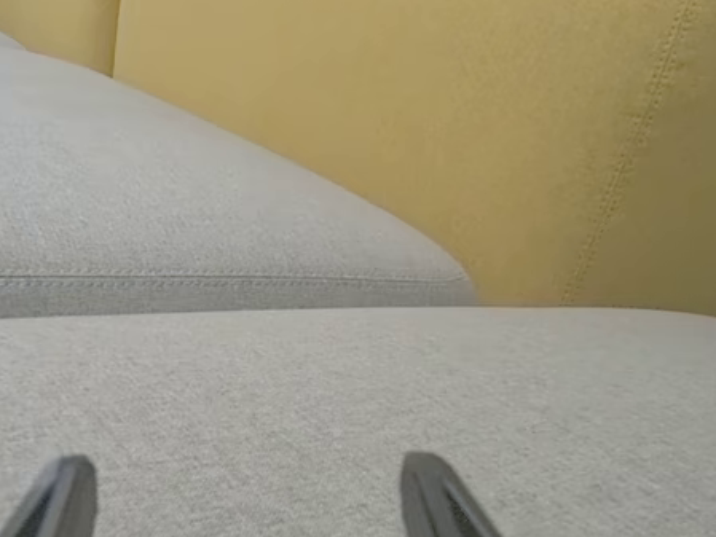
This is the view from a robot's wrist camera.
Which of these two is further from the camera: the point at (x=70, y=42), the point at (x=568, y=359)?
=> point at (x=70, y=42)
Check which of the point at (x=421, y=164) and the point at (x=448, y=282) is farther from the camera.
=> point at (x=421, y=164)
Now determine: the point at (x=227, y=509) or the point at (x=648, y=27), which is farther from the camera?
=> point at (x=648, y=27)
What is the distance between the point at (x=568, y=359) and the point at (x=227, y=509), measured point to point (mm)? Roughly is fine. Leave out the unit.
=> 219
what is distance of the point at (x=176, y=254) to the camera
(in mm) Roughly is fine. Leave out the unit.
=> 509
